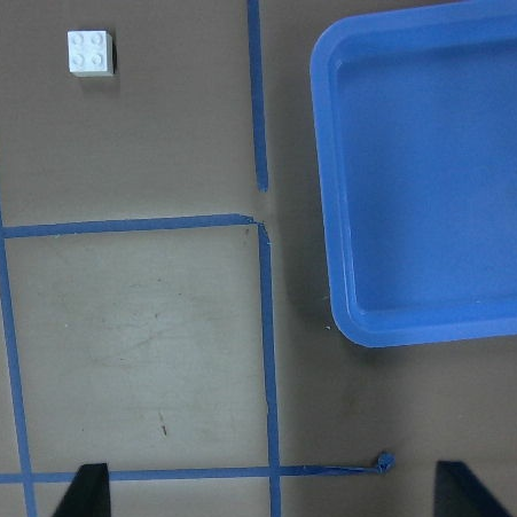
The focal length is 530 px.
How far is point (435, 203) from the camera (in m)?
0.457
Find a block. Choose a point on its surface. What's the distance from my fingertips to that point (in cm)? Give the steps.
Where the fingertips would meet: pixel (274, 467), depth ≈ 16.0 cm
Block: pixel (88, 46), depth ≈ 44.5 cm
Ahead = object depth − fingertip depth = 44.5 − 16.0 = 28.5 cm
Right of the fingertips ≈ -13.5 cm
Down from the fingertips ≈ -25.0 cm
Total distance = √(ahead² + right² + down²) = √(28.5² + (-13.5)² + (-25.0)²) = 40.2 cm
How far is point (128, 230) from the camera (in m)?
0.477
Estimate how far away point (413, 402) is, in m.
0.488
